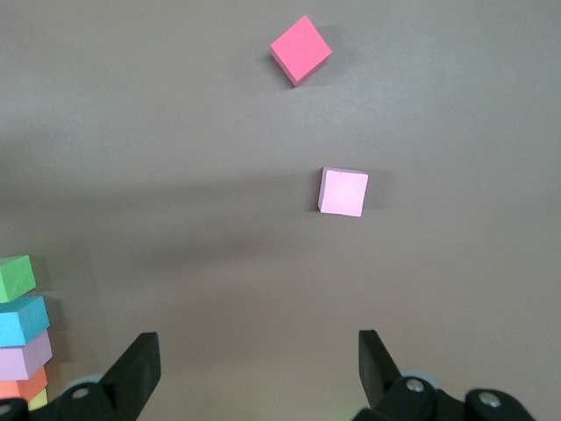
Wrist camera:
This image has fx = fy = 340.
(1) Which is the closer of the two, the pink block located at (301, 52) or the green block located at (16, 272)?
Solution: pink block
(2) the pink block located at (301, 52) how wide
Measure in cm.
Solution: 6.4
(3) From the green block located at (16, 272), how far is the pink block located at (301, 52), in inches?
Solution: 22.3
